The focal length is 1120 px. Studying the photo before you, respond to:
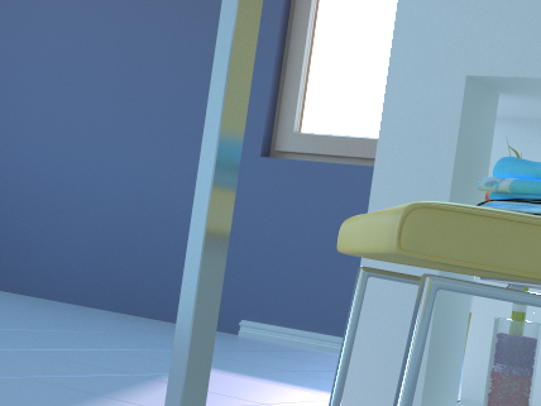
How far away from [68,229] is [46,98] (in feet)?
2.06

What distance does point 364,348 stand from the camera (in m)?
1.64

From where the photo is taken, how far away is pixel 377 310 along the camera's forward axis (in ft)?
5.35

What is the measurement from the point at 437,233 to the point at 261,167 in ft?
12.1

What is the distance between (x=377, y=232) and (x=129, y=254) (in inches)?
156

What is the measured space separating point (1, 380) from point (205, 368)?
1.57m

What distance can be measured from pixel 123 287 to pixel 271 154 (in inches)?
34.5

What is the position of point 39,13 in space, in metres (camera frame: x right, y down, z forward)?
(-1.05, -0.87, 5.25)

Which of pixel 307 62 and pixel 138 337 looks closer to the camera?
pixel 138 337

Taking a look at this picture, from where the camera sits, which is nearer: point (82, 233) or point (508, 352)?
point (508, 352)

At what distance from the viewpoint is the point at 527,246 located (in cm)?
78

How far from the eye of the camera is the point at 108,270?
15.9ft

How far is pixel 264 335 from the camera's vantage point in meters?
4.35

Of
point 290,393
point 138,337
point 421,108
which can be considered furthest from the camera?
point 138,337

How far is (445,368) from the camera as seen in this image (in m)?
1.63

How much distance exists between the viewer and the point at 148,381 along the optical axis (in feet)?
8.56

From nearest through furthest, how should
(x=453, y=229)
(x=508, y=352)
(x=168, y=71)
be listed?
(x=453, y=229)
(x=508, y=352)
(x=168, y=71)

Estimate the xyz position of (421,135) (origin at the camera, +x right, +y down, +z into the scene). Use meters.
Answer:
(0.22, -0.10, 1.63)

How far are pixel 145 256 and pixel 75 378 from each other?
7.41 feet

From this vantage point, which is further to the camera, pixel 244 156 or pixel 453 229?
pixel 244 156

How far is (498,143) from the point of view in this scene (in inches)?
76.3

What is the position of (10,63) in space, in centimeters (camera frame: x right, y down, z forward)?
(-120, -64, 532)

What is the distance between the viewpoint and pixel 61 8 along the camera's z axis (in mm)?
5178
